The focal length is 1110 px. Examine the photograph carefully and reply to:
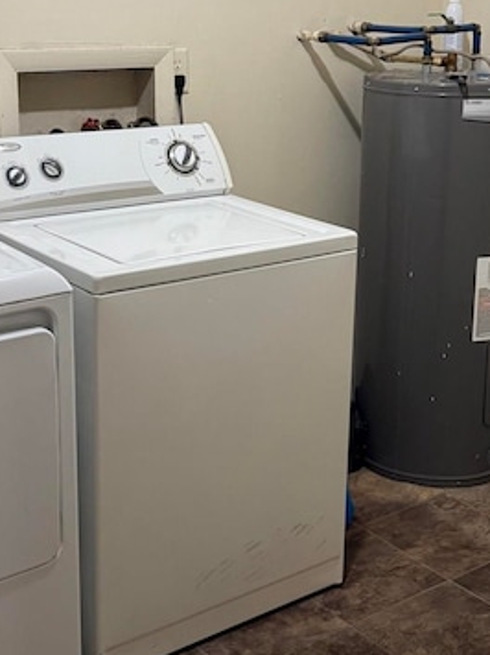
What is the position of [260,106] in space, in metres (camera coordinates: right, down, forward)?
(0.04, -0.59, 2.93)

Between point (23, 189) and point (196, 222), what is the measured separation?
38cm

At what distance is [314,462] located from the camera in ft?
7.96

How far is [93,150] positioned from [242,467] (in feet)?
2.65

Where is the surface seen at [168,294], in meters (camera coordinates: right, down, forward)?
(-0.14, -0.06, 2.08)

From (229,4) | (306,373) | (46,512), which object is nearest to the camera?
(46,512)

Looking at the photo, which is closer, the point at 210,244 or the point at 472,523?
the point at 210,244

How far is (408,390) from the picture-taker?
2.98 m

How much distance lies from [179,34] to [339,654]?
1.51 m

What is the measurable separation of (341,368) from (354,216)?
0.96m

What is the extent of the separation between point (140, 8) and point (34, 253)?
817 millimetres

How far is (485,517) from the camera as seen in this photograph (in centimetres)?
289

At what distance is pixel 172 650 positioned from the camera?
7.57 ft

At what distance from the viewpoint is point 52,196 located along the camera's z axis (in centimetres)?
245

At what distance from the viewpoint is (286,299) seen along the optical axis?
2.25 meters

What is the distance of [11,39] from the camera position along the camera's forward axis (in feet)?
8.12

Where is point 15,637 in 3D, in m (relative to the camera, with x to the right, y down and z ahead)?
(-0.40, 0.55, 2.01)

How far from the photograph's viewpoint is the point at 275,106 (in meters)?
2.96

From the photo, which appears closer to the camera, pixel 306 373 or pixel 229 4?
pixel 306 373

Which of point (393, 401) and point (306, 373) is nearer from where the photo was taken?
point (306, 373)

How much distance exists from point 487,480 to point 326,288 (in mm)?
1042

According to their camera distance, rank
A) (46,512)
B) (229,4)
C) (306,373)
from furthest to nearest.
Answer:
(229,4) → (306,373) → (46,512)

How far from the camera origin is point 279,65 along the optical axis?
2944 mm
